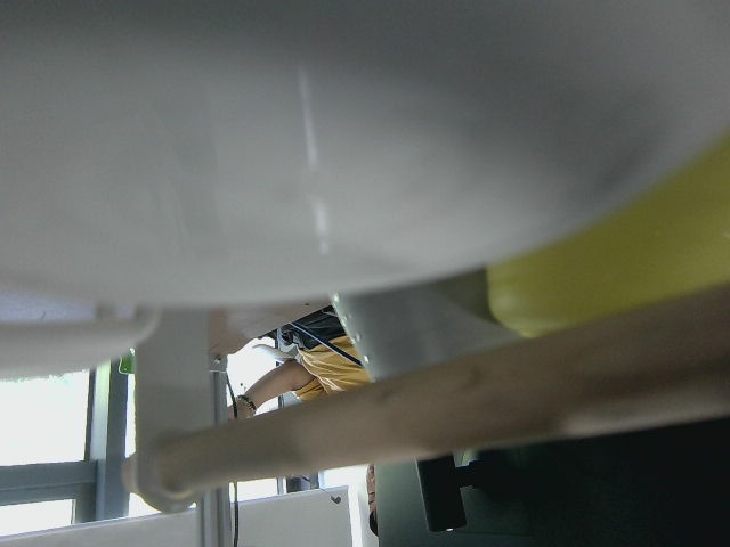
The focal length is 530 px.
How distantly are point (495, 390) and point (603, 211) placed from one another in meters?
0.066

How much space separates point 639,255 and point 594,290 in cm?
1.2

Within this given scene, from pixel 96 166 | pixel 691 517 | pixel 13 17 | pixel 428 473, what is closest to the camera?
pixel 13 17

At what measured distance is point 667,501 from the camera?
1.333 ft

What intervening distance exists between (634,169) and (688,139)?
0.040 ft

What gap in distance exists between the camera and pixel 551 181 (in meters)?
0.128

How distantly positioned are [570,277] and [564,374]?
61 mm

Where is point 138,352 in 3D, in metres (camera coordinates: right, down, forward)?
(-0.058, 0.020, 0.133)

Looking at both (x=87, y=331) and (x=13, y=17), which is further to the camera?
(x=87, y=331)

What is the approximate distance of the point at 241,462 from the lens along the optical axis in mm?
102

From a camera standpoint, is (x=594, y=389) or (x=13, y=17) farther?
(x=13, y=17)

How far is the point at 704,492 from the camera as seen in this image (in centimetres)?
38.7

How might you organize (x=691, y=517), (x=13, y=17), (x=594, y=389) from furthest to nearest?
(x=691, y=517) → (x=13, y=17) → (x=594, y=389)

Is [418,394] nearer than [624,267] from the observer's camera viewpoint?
Yes

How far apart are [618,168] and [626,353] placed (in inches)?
3.08

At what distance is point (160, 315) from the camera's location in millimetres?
140

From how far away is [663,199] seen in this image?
0.109 meters

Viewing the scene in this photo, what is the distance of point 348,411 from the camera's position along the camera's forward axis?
83mm

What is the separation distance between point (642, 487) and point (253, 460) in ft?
1.403

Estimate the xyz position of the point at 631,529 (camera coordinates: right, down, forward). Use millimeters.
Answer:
(214, 209, 425)

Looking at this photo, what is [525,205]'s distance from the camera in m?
0.124

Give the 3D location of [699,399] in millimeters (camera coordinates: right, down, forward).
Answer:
(34, 13, 54)

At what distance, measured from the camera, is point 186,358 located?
5.41 inches
